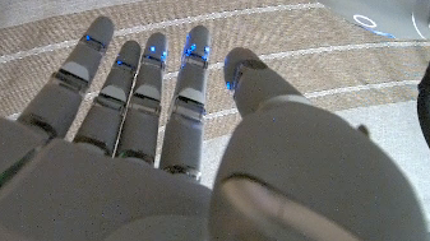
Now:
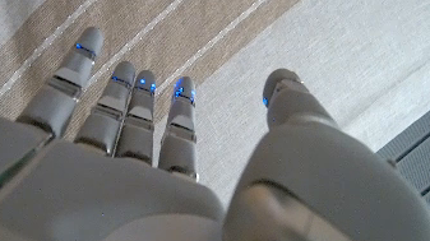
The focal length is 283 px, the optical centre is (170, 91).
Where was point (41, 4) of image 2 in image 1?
[14, 25]
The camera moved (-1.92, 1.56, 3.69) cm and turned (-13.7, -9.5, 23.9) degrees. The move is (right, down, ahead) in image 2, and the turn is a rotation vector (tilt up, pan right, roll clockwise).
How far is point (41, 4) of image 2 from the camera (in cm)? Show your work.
Same point in image 1: (14, 25)
Lens distortion: small, but non-square pixels can throw off triangulation
Depth by eye ≈ 54.8 cm
